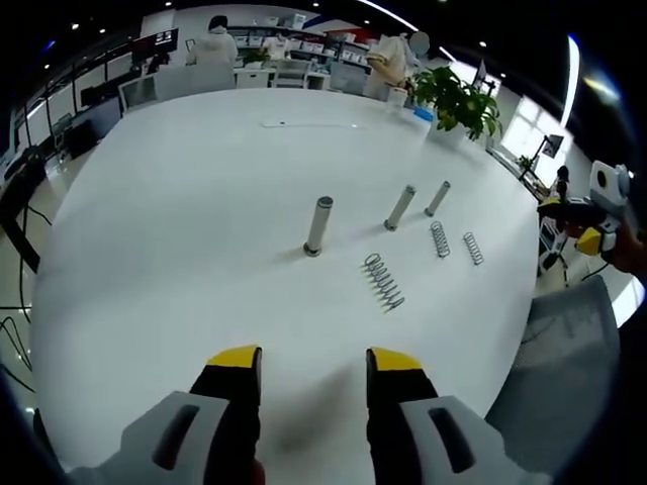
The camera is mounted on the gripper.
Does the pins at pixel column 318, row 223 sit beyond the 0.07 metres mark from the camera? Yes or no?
Yes

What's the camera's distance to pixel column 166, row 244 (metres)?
From where the picture was taken, pixel column 166, row 244 is about 0.168 metres away.

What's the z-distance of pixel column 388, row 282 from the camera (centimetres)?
Measured from the camera, pixel column 388, row 282 is 19.0 centimetres away.

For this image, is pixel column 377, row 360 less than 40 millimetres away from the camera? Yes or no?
No

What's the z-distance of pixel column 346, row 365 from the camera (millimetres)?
From the lens, pixel column 346, row 365 is about 137 millimetres away.

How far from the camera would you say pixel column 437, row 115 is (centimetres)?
Pixel column 437, row 115 lies at roughly 56.2 centimetres from the camera.

